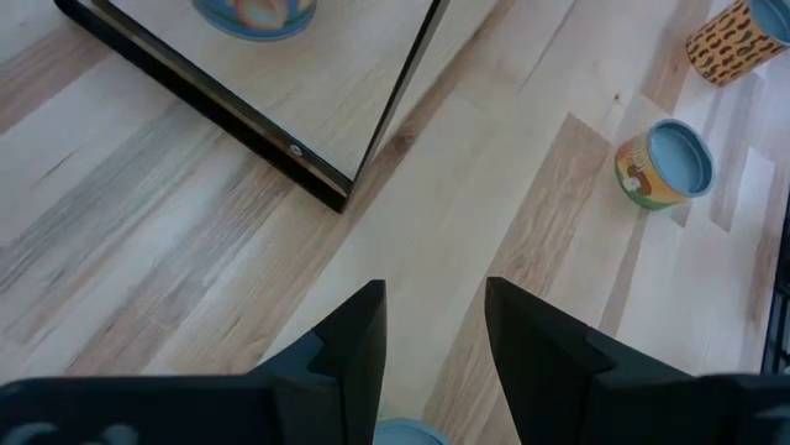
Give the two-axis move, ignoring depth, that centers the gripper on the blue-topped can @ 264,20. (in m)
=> 0.08 m to the left and 0.09 m up
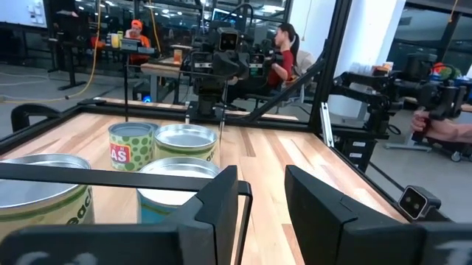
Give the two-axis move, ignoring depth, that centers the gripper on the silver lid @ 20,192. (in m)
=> 0.14 m to the left and 0.02 m down
